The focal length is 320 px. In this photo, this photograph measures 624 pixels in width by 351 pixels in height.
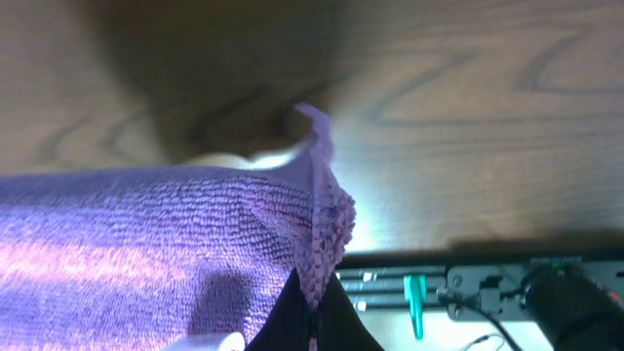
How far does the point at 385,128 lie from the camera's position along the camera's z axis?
312mm

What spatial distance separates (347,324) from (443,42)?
0.940ft

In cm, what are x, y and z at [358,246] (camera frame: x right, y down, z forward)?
(5.6, 8.2, 35.8)

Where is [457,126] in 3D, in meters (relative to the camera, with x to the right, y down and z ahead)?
(0.142, -0.046, 0.301)

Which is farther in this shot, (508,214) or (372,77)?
(508,214)

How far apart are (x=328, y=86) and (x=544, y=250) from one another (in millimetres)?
279

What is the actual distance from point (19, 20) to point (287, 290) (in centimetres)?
44.7

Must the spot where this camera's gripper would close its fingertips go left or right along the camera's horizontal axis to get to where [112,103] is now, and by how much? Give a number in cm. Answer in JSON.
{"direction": "left", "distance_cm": 22.0}

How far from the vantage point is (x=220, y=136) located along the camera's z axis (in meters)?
0.34

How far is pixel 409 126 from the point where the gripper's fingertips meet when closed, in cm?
24.8

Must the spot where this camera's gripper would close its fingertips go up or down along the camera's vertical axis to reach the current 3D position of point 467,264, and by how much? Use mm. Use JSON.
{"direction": "down", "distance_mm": 56}

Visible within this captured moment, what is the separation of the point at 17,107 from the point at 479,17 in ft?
1.66

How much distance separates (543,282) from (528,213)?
66mm

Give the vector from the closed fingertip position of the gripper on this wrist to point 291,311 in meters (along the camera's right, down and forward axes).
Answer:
(-0.004, -0.006, -0.029)

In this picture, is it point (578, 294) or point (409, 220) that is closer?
point (578, 294)

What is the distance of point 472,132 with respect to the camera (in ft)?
0.98

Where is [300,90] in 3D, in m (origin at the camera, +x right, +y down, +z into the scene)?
(-0.008, -0.083, 0.314)

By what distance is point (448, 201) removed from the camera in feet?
1.07

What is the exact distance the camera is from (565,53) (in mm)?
268

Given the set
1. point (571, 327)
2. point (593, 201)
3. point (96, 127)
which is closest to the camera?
point (571, 327)

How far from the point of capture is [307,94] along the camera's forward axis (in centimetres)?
31.4

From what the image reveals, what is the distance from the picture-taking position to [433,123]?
0.995 ft

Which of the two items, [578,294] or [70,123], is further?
[70,123]

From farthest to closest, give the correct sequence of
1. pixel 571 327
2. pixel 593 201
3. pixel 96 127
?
pixel 96 127 > pixel 593 201 > pixel 571 327

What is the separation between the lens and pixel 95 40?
331 millimetres

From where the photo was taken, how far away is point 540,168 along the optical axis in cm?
30.0

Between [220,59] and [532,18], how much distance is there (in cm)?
28.3
